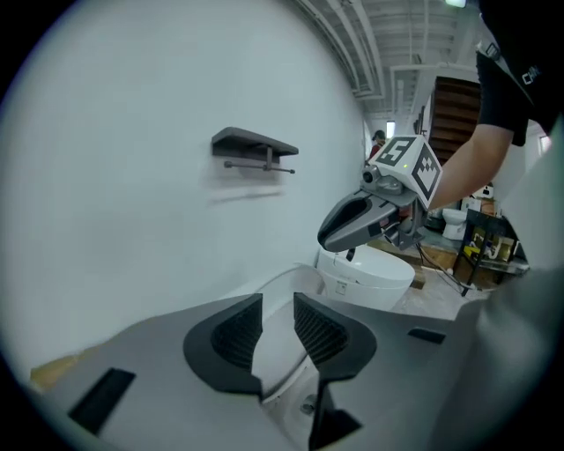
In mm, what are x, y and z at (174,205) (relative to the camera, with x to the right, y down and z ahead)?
(-265, -52, 272)

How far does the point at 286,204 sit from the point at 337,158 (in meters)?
0.83

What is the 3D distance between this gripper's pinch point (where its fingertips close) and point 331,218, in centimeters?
13.3

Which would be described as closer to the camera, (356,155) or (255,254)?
(255,254)

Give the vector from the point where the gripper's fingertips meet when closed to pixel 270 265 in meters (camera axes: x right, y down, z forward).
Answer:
(-0.059, 0.121, 0.474)

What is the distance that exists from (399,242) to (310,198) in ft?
2.10

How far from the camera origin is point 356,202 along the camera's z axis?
19.1 cm

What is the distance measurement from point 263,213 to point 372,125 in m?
4.32

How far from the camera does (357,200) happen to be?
188 millimetres

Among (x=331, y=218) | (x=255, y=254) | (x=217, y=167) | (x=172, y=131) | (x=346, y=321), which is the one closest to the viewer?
(x=346, y=321)

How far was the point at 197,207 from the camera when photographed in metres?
0.32

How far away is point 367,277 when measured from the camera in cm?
68.1

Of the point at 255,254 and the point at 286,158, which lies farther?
the point at 286,158

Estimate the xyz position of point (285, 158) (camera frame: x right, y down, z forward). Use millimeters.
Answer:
(13, -301, 551)

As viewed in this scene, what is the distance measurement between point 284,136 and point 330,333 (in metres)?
0.65

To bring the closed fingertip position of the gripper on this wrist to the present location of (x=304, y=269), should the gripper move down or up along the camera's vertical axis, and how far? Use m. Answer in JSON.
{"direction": "down", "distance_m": 0.026}

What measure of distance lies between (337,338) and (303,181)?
0.71 metres

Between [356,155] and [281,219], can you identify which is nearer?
[281,219]

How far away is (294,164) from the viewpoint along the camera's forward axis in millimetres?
608

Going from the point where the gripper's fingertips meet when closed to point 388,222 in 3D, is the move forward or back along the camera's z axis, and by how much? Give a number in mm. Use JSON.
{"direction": "forward", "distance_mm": 30}

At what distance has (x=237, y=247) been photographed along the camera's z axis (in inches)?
17.21

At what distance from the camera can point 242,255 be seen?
457 millimetres

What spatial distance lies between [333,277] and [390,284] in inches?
14.09

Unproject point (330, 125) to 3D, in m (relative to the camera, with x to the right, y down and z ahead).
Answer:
(0.378, -0.805, 0.873)

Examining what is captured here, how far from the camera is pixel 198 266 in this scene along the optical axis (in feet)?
1.11

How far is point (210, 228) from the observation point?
1.166ft

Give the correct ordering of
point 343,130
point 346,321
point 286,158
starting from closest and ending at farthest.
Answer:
point 346,321 → point 286,158 → point 343,130
